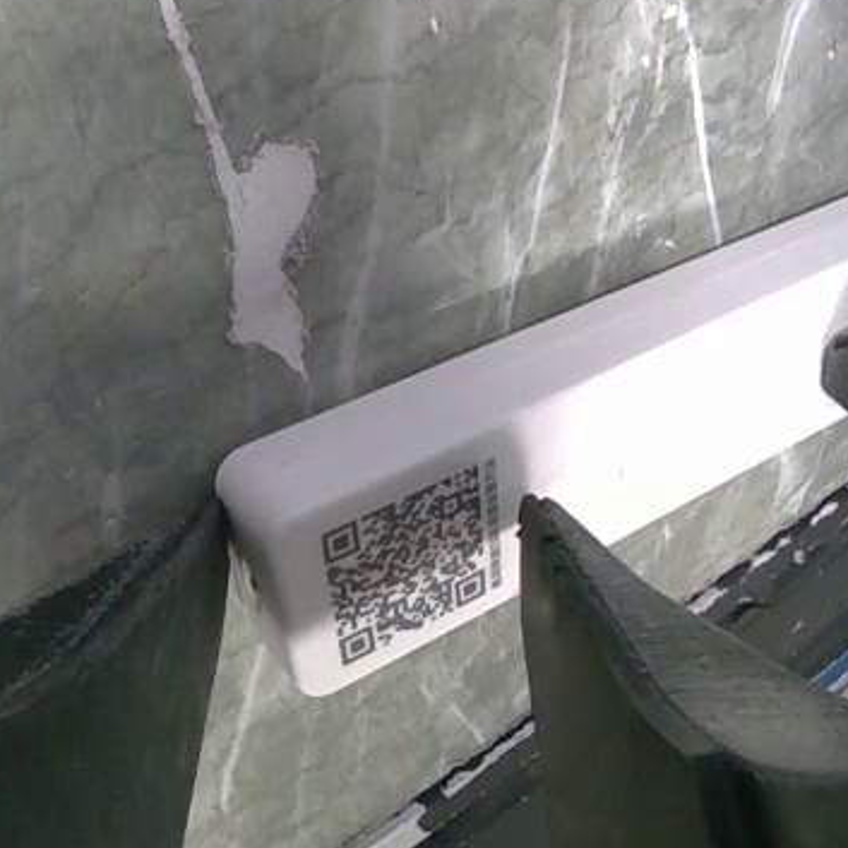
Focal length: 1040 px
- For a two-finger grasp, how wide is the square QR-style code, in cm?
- 2.6 cm
